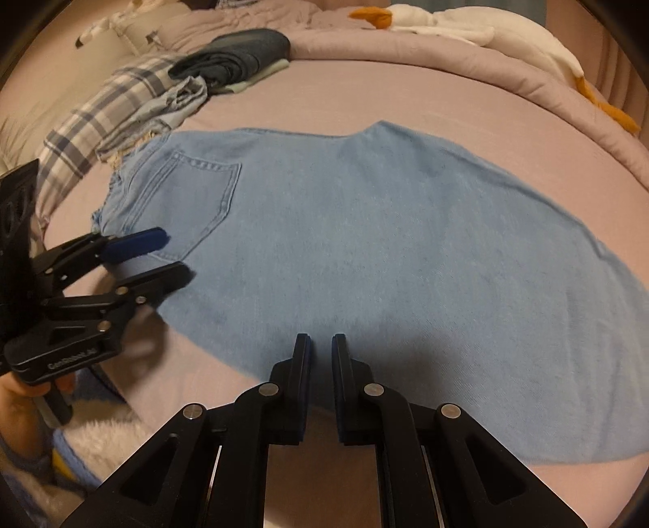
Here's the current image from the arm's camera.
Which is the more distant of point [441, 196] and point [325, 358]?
point [441, 196]
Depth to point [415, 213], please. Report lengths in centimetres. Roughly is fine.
15
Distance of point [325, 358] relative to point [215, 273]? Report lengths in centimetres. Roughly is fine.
8
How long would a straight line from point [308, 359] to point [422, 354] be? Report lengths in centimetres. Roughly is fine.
5
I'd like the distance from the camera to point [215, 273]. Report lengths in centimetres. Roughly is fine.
14
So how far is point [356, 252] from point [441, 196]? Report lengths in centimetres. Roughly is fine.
8
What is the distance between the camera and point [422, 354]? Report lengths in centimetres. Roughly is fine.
11
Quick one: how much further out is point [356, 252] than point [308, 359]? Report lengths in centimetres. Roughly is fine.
4
